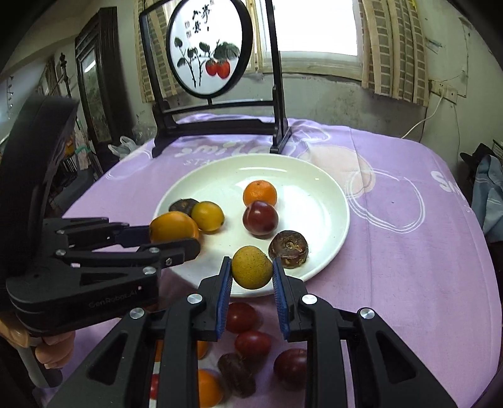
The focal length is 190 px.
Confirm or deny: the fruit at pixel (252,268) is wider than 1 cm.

yes

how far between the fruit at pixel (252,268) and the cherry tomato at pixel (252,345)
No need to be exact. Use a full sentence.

The straight-line distance between the fruit at pixel (252,268) and the cherry tomato at pixel (252,345) is 8 cm.

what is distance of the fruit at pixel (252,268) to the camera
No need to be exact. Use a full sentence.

In this image, the depth of the fruit at pixel (252,268) is roughly 11 cm.

